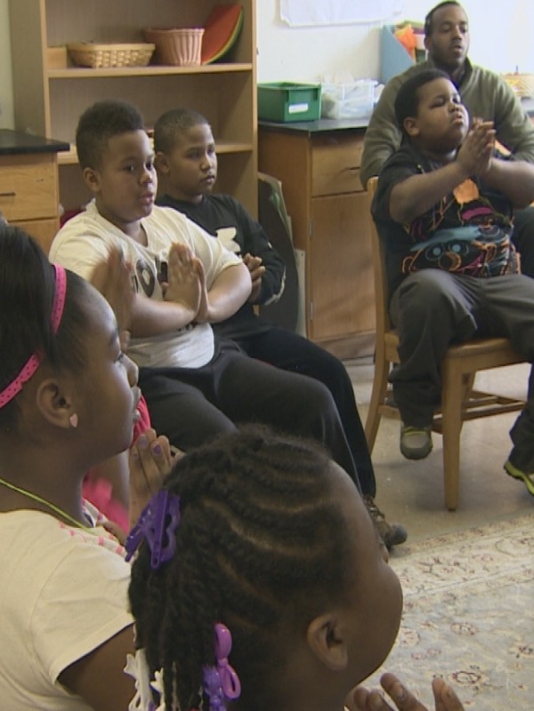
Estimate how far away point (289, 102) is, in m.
4.44
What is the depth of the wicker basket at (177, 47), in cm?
430.1
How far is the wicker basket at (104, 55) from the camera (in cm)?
416.0
